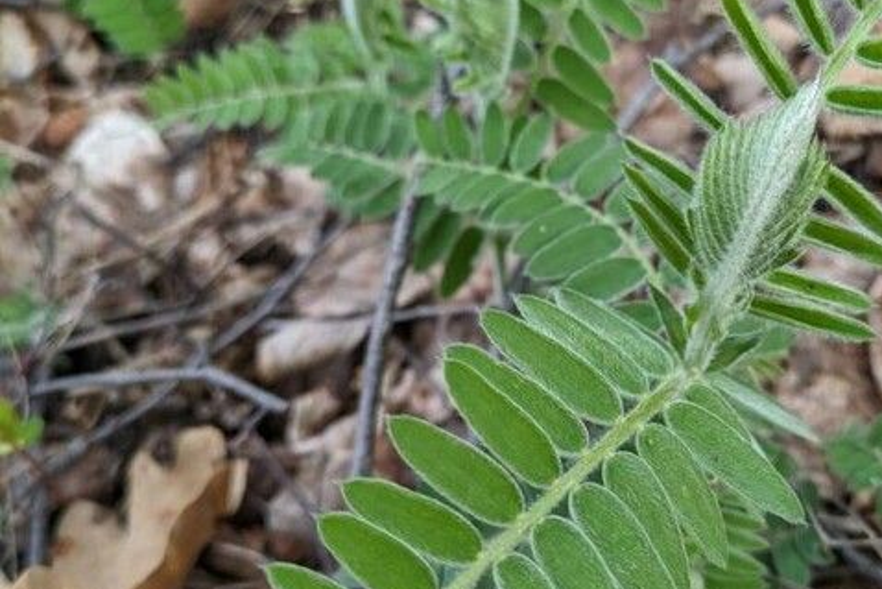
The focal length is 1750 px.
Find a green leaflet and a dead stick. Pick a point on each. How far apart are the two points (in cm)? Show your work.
Green leaflet: at (755, 196), depth: about 25.6 cm
Dead stick: at (165, 377), depth: about 43.3 cm
Offset across the image: about 13.0 cm
Depth offset = 43.3 - 25.6 = 17.7 cm
Total distance = sqrt(offset across the image^2 + depth offset^2) = sqrt(13.0^2 + 17.7^2) = 22.0 cm
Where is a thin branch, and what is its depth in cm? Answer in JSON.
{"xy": [198, 357], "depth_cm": 44.9}
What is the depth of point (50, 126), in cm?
55.7
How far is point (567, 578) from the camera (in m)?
0.272
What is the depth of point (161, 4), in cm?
53.1
